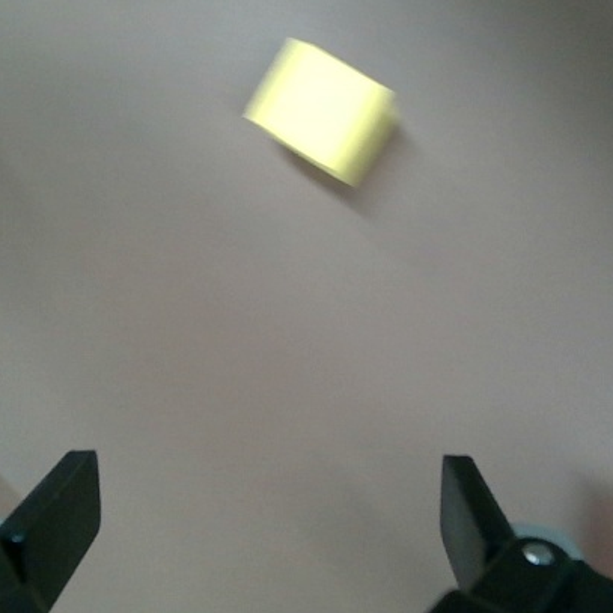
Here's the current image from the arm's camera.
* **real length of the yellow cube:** 4 inches
